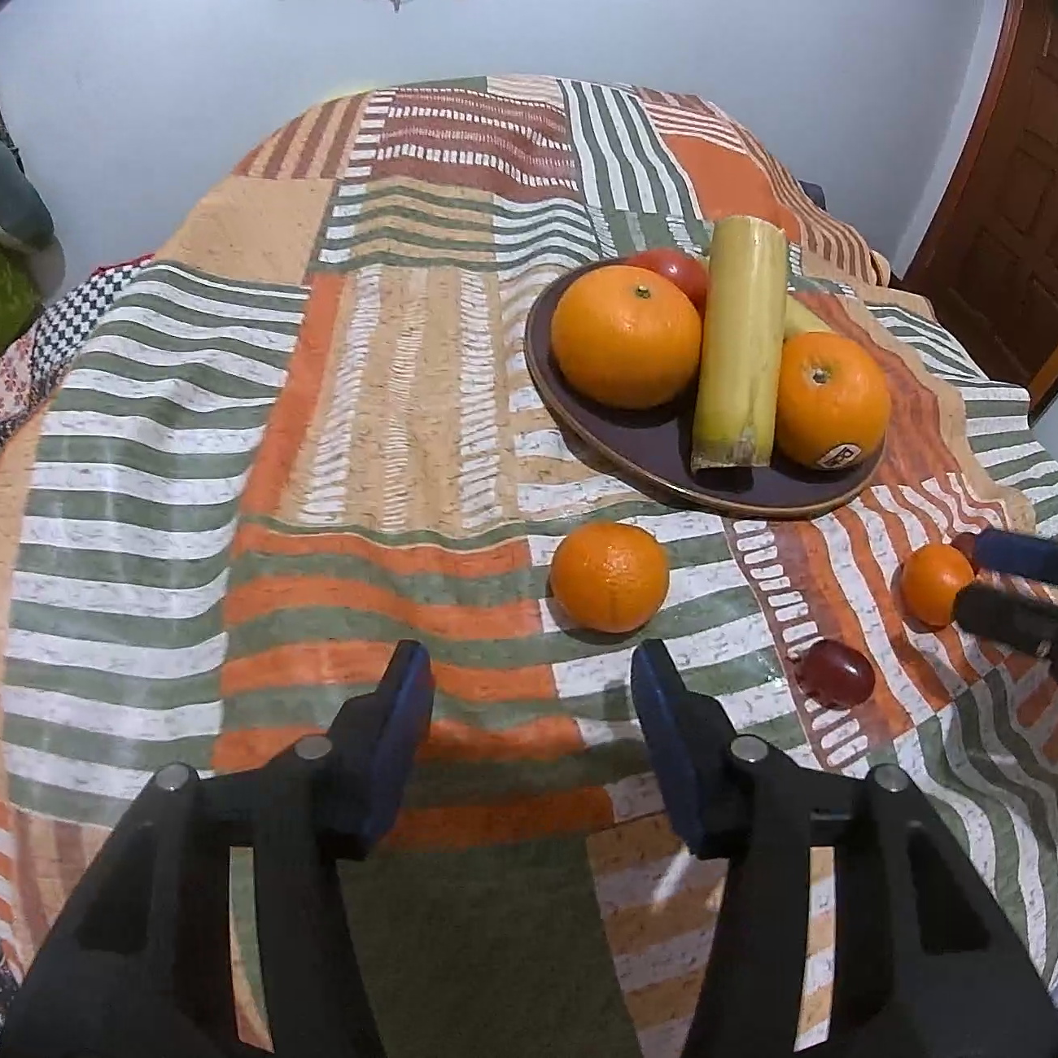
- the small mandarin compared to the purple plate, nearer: the small mandarin
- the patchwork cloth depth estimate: 7.4 inches
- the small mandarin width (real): 1.4 inches
